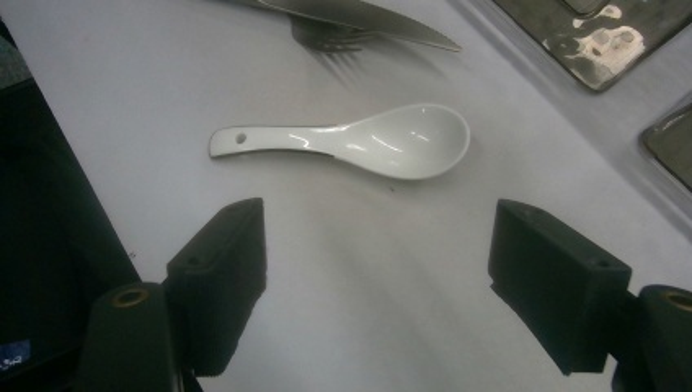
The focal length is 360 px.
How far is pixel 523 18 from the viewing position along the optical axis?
22.2 cm

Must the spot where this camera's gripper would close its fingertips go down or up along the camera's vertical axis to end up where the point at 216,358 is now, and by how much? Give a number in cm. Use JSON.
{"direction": "down", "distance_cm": 2.5}

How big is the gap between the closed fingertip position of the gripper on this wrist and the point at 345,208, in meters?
0.075

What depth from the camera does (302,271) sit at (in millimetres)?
176

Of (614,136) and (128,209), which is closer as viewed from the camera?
(128,209)

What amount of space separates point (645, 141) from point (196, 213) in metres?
0.253

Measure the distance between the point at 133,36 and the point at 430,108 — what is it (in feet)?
0.604

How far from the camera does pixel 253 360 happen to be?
163mm

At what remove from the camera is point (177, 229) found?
0.591ft

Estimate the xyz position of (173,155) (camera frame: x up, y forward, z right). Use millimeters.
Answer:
(22, 192, -93)

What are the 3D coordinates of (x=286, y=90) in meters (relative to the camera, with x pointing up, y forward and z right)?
(0.062, 0.207, -0.035)

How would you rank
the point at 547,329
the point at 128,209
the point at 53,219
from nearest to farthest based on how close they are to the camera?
1. the point at 547,329
2. the point at 128,209
3. the point at 53,219

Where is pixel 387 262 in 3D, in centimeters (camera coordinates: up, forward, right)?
(-3.3, 17.9, 2.1)

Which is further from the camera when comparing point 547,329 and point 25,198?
point 25,198

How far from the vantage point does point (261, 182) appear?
0.189 metres

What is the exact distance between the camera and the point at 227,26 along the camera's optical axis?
0.220m

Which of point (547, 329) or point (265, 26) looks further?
point (265, 26)

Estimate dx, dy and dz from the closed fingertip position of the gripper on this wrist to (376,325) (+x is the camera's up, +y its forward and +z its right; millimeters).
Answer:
(-55, 57, 6)

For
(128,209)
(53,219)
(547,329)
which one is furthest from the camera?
(53,219)

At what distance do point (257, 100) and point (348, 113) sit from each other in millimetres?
53

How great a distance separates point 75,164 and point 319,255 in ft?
0.467

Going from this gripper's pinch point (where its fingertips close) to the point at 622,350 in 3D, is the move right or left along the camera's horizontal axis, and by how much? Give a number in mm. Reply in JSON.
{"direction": "right", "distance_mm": 42}

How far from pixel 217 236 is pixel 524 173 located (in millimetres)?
175

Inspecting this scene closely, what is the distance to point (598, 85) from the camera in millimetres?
211

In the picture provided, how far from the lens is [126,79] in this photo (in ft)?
0.676

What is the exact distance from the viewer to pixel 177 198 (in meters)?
0.185

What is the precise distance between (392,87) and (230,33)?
0.105 meters
